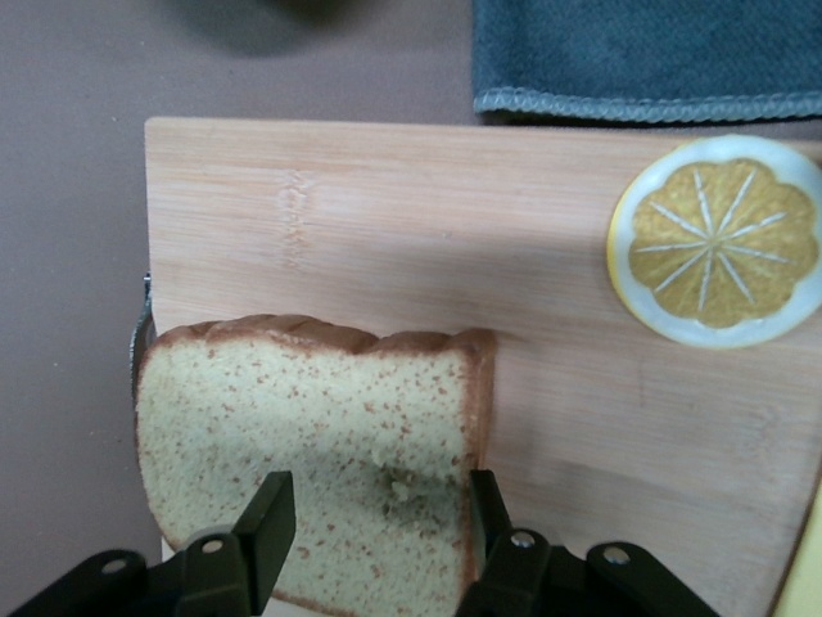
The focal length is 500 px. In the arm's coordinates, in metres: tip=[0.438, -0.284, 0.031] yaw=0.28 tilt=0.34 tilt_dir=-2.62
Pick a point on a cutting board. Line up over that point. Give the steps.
Cutting board: pixel (632, 436)
Spot straight below the gripper: (387, 482)
Gap right in the image ≈ 0.077 m
Gap up in the image ≈ 0.021 m
Image right, in the arm's axes = (cos(yaw), sin(yaw)) = (cos(0.28), sin(0.28)) = (0.961, 0.276)
Image up, in the arm's axes = (-sin(yaw), cos(yaw)) = (-0.276, 0.961)
Move = gap right × image right + gap up × image up = 0.077 × (0.961, 0.276) + 0.021 × (-0.276, 0.961) = (0.068, 0.041) m
Target = tip + move = (0.438, -0.284) + (0.068, 0.041) = (0.506, -0.243) m
Length of the move = √(0.068² + 0.041²) = 0.079 m
Lined up already (within 0.02 m)? 0.079 ≥ 0.02, so no
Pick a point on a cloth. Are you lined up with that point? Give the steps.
Cloth: pixel (632, 61)
Spot straight below the gripper: (387, 482)
Gap right in the image ≈ 0.069 m
Gap up in the image ≈ 0.133 m
Image right, in the arm's axes = (cos(yaw), sin(yaw)) = (cos(0.28), sin(0.28)) = (0.961, 0.276)
Image up, in the arm's axes = (-sin(yaw), cos(yaw)) = (-0.276, 0.961)
Move = gap right × image right + gap up × image up = 0.069 × (0.961, 0.276) + 0.133 × (-0.276, 0.961) = (0.030, 0.147) m
Target = tip + move = (0.438, -0.284) + (0.030, 0.147) = (0.468, -0.137) m
Length of the move = √(0.030² + 0.147²) = 0.150 m
Lined up (within 0.02 m)? 0.150 ≥ 0.02, so no
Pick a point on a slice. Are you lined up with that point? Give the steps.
Slice: pixel (714, 238)
Spot straight below the gripper: (387, 482)
Gap right in the image ≈ 0.093 m
Gap up in the image ≈ 0.082 m
Image right, in the arm's axes = (cos(yaw), sin(yaw)) = (cos(0.28), sin(0.28)) = (0.961, 0.276)
Image up, in the arm's axes = (-sin(yaw), cos(yaw)) = (-0.276, 0.961)
Move = gap right × image right + gap up × image up = 0.093 × (0.961, 0.276) + 0.082 × (-0.276, 0.961) = (0.067, 0.104) m
Target = tip + move = (0.438, -0.284) + (0.067, 0.104) = (0.505, -0.180) m
Length of the move = √(0.067² + 0.104²) = 0.124 m
Lined up (within 0.02 m)? 0.124 ≥ 0.02, so no
